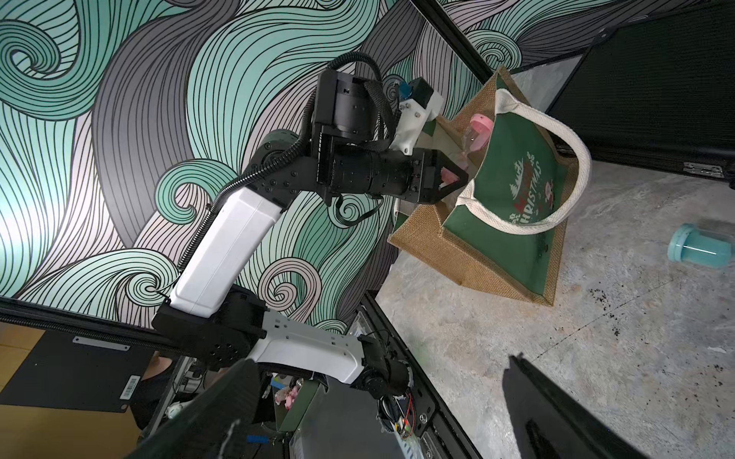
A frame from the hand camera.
### By how much, and which way, is the canvas bag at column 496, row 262 off to the side of the gripper, in centimetres? Number only. Positive means right.
16.3

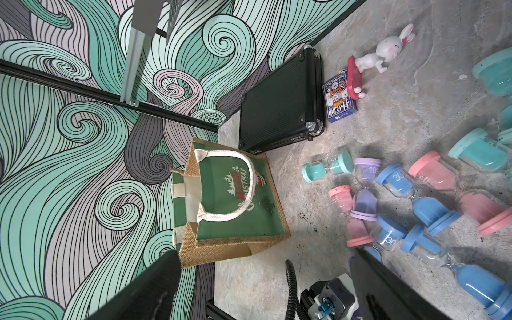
### By how much, and which way, is the bag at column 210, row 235 off to the side of the gripper, in centimetres? Number only. Positive means right.
-10.0

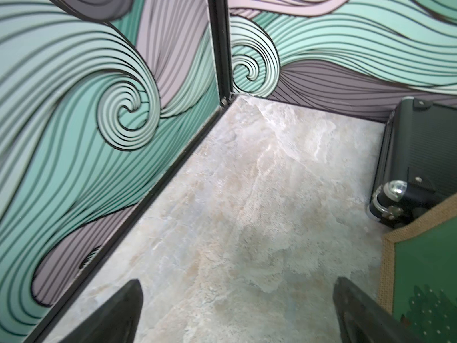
### By how much, and which way, is the black case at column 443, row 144 off to the side of the gripper, in centimetres? Number only. Count right as positive.
26.0

